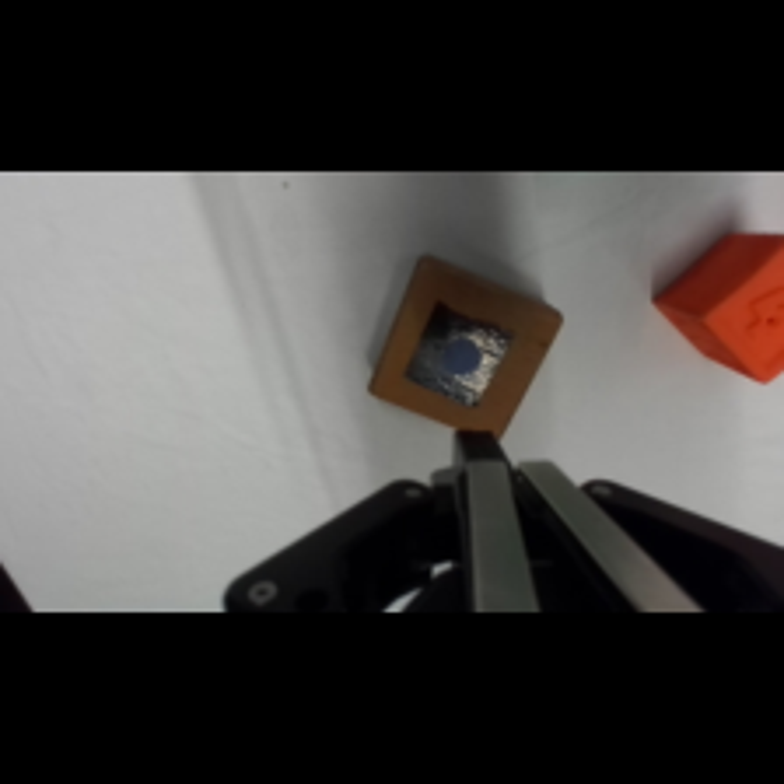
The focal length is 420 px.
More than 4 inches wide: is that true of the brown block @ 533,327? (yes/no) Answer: No.
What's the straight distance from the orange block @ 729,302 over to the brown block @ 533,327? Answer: 3.9 inches.
